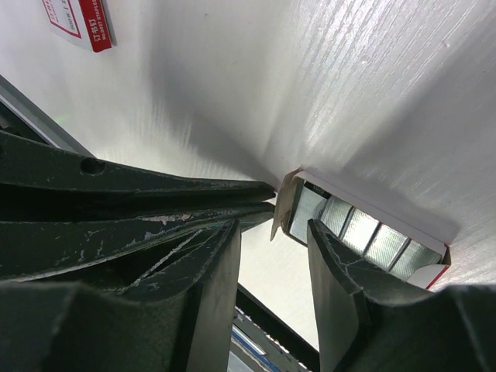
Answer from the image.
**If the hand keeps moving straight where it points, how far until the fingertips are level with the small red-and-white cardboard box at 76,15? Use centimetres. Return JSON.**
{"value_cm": 8.2}

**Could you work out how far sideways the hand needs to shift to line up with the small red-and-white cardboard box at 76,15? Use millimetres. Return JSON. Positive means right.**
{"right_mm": -94}

